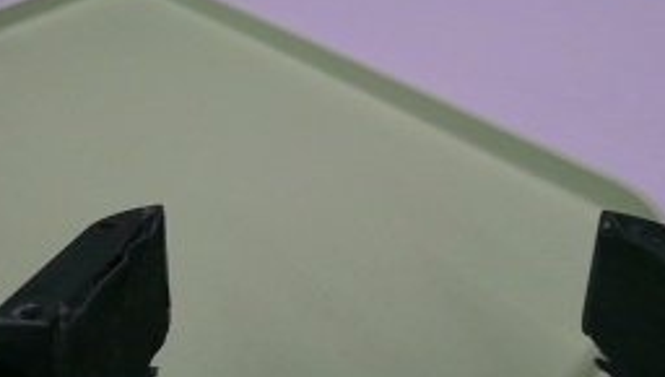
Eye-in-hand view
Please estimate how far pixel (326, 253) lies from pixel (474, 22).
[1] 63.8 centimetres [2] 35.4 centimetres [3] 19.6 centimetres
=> 3
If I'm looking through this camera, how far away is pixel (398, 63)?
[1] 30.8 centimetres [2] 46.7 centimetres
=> 1
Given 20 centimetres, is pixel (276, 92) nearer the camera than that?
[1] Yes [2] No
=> 2
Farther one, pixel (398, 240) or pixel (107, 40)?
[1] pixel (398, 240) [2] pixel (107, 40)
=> 2
